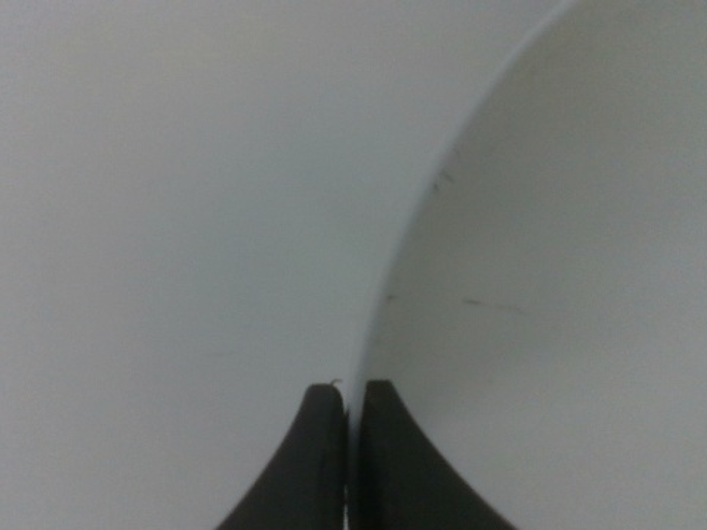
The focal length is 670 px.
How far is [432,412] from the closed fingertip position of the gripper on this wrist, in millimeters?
35

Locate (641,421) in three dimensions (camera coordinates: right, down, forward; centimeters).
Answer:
(6.8, 3.7, 16.1)

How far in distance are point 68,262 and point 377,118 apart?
11.9 centimetres

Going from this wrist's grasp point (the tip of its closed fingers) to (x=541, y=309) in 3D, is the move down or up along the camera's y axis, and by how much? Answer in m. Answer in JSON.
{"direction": "up", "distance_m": 0.021}

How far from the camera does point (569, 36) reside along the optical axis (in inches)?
5.89

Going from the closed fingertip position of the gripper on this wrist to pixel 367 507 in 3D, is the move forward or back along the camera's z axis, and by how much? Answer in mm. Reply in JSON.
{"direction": "back", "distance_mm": 22}

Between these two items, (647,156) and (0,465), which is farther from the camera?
(0,465)

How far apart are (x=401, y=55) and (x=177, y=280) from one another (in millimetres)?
115

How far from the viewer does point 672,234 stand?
0.159m

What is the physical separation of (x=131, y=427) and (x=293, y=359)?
59mm

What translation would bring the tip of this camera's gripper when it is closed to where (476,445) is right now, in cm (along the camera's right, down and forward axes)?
(2.8, 1.0, 3.3)

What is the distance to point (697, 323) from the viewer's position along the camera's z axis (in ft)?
0.533

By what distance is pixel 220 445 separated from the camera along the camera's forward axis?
0.230 m

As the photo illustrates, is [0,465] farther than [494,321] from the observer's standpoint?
Yes

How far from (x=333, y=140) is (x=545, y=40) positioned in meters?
0.103

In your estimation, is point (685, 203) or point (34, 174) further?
point (34, 174)

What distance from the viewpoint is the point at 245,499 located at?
81 mm

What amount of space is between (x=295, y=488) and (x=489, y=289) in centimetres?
8.1

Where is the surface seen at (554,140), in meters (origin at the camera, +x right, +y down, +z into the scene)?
(0.045, -0.028, 0.151)

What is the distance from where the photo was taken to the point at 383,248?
24.3 cm

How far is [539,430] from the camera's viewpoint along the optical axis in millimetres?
156

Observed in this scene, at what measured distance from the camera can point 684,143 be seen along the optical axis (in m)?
0.158

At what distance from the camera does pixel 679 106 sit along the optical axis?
0.156 meters

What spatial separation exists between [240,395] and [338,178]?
0.084 m

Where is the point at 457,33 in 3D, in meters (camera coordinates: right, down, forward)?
(0.038, -0.086, 0.250)
